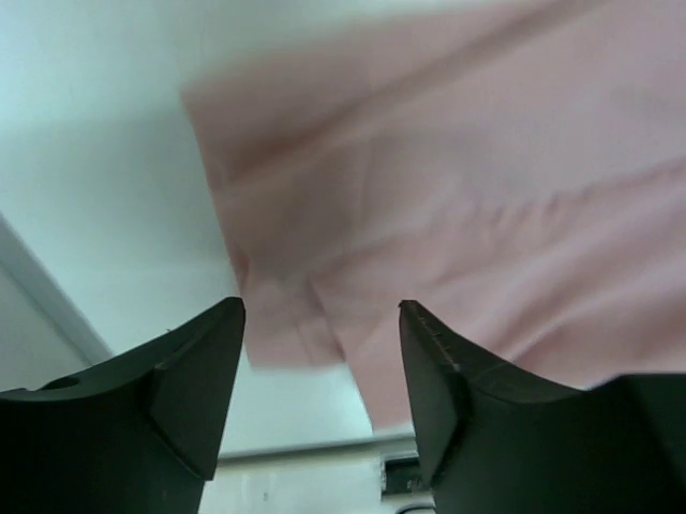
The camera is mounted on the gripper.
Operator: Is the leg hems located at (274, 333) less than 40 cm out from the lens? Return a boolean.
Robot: true
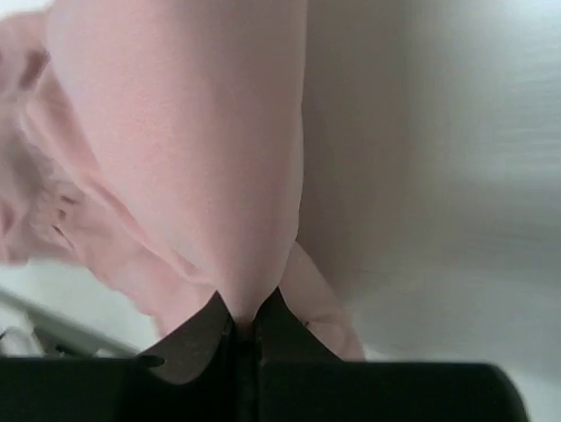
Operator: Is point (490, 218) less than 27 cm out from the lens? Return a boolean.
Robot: true
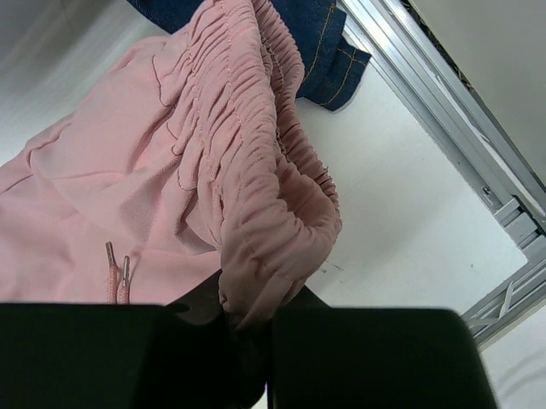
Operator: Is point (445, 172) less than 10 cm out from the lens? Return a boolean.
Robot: false
